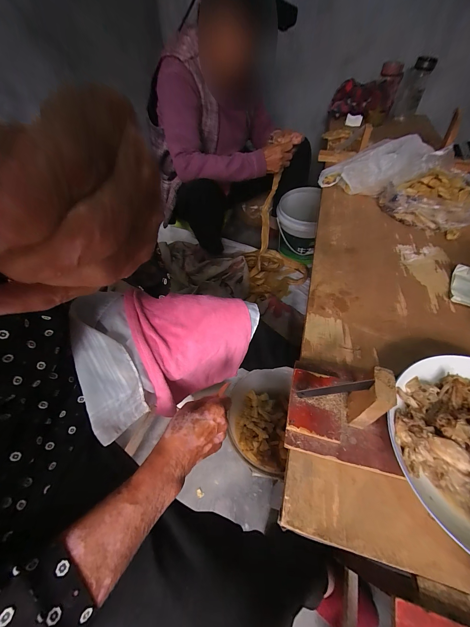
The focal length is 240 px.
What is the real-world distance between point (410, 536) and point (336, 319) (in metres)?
0.277

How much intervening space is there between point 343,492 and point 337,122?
52.95 inches

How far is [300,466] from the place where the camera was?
0.293m

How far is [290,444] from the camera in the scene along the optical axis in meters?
0.298

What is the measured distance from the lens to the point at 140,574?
0.750ft

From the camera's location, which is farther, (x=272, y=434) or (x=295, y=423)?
(x=272, y=434)

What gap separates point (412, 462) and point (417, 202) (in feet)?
1.732

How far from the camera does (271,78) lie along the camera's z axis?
0.731 meters

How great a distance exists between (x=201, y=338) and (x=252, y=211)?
1100mm

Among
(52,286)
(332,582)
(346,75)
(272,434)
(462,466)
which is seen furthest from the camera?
(346,75)

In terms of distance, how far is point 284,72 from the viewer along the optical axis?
732mm

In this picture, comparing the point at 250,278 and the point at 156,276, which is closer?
the point at 156,276

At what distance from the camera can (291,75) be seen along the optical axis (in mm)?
754

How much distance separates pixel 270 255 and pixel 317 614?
112.9cm

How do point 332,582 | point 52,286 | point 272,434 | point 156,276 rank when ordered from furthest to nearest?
point 272,434 > point 332,582 > point 156,276 > point 52,286

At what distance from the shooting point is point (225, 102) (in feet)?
3.242

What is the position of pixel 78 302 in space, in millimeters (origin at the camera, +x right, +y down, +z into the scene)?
(-255, -19, 397)

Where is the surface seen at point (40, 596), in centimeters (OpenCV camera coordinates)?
(-15.2, 22.1, 19.1)

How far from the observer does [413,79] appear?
2.720 ft

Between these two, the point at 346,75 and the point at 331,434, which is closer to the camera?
the point at 331,434

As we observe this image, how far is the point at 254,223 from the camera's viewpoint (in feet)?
4.637

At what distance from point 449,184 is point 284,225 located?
553 millimetres

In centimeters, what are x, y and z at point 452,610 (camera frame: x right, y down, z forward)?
(21.1, 28.8, 23.6)
